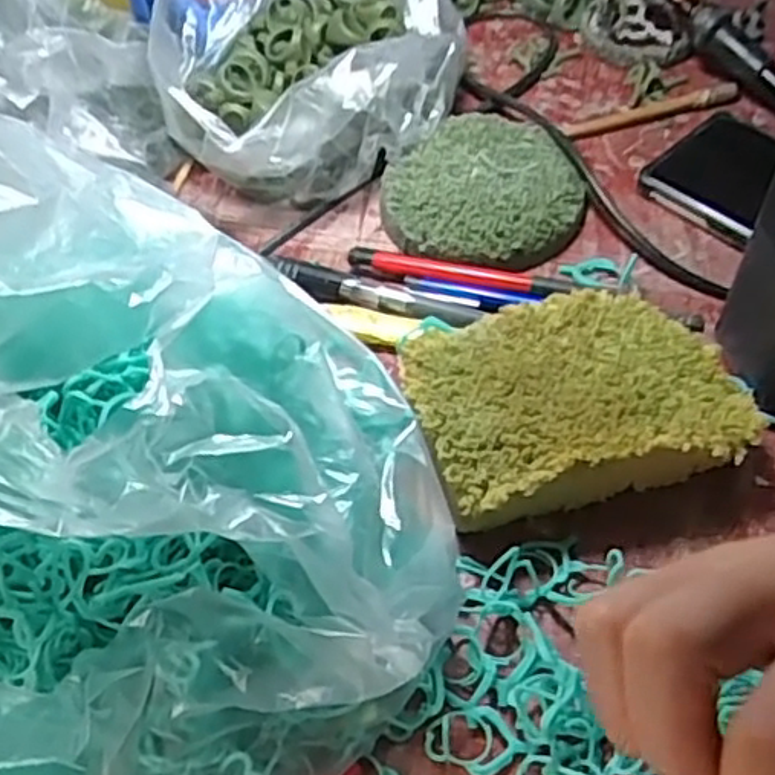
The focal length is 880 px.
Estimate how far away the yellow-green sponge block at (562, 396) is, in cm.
38.6
